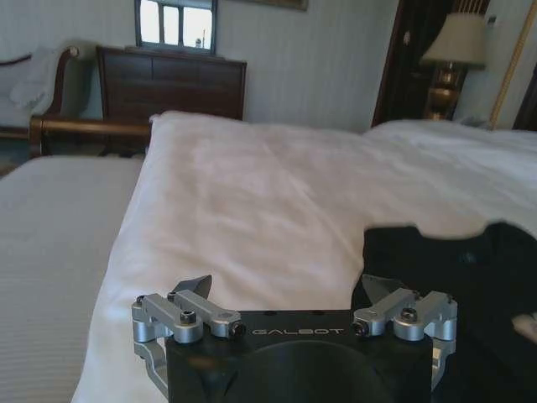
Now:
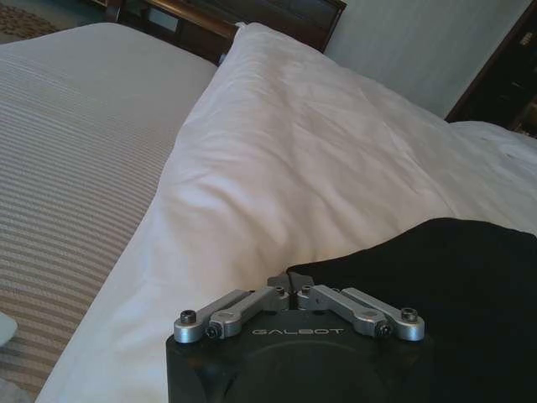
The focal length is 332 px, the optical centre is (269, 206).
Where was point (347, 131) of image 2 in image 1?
[250, 194]
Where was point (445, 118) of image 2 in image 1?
[373, 122]
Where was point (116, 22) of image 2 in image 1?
[41, 155]
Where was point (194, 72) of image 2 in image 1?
[123, 176]
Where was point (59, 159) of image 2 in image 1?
[11, 312]
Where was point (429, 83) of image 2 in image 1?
[345, 98]
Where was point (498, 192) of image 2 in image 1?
[396, 192]
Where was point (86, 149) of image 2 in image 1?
[35, 291]
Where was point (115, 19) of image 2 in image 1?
[40, 153]
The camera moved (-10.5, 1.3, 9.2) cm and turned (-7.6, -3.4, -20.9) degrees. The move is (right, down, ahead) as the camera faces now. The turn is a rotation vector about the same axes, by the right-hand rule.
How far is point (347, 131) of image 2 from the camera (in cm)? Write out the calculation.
In image 1: (250, 194)
Lens distortion: small
Corrected for the turn = (250, 194) rotated by (7.6, 3.4, 20.9) degrees = (283, 148)
Parallax in x = 283 - 347 = -64 px
Pixels from centre = 283 - 269 = 14 px
Depth = (focal length × move right - pixels from centre × move ahead) / parallax = (332 × (-10.5) - 14 × 9.2) / (-64) = (-3486 - 128.8) / (-64) = -3614.8 / (-64) = 56.5 cm
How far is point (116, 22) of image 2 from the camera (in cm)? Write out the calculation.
In image 1: (41, 155)
Lens distortion: small
Corrected for the turn = (41, 155) rotated by (7.6, 3.4, 20.9) degrees = (100, 36)
Parallax in x = 100 - 116 = -16 px
Pixels from centre = 100 - 269 = -169 px
Depth = (focal length × move right - pixels from centre × move ahead) / parallax = (332 × (-10.5) - (-169) × 9.2) / (-16) = (-3486 - (-1554.8)) / (-16) = -1931.2 / (-16) = 120.7 cm
